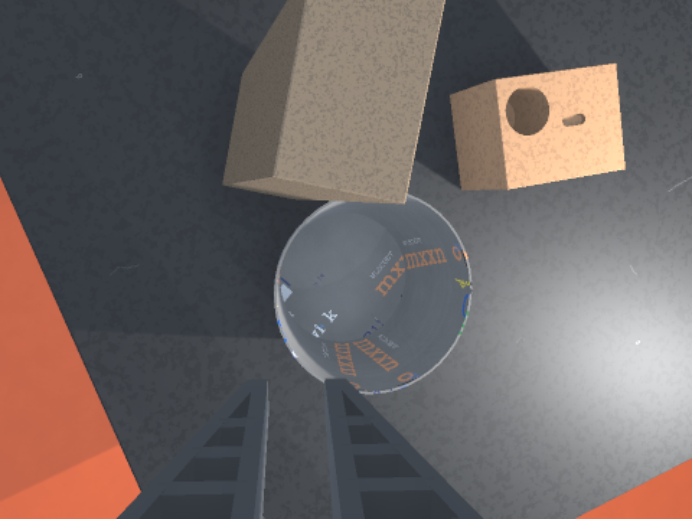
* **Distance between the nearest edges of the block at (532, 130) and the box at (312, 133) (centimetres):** 11.8
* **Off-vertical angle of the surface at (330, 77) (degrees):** 90
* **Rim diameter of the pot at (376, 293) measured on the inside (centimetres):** 14.2
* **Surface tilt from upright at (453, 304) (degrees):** 10
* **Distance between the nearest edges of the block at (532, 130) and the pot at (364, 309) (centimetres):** 5.7
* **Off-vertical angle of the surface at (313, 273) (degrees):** 90
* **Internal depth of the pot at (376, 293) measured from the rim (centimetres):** 8.5
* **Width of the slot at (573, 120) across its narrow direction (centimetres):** 0.8
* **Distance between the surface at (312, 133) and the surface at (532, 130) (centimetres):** 28.8
